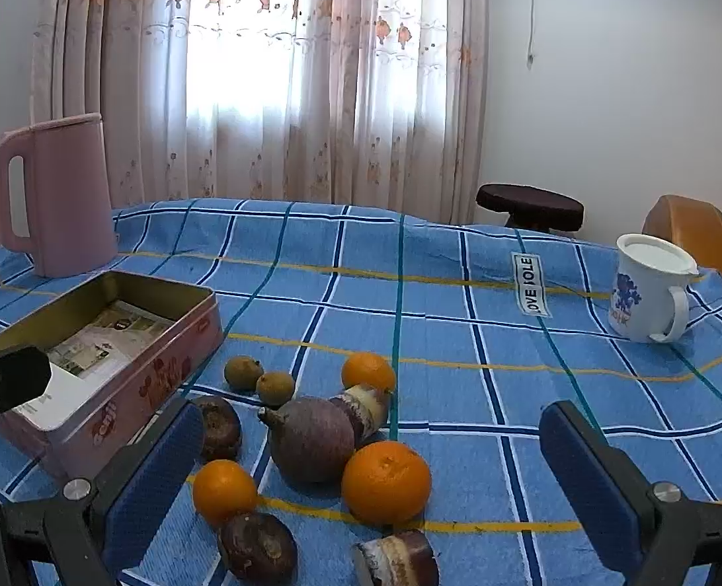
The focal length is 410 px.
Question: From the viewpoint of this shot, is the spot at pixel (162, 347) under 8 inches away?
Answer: No.

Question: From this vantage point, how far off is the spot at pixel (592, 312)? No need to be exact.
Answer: About 17 inches.

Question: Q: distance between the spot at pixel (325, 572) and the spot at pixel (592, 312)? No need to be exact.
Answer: About 16 inches.

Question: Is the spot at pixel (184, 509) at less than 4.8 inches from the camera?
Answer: No.

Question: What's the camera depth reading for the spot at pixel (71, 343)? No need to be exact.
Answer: About 12 inches.

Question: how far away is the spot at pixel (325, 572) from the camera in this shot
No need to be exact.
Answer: About 6 inches.

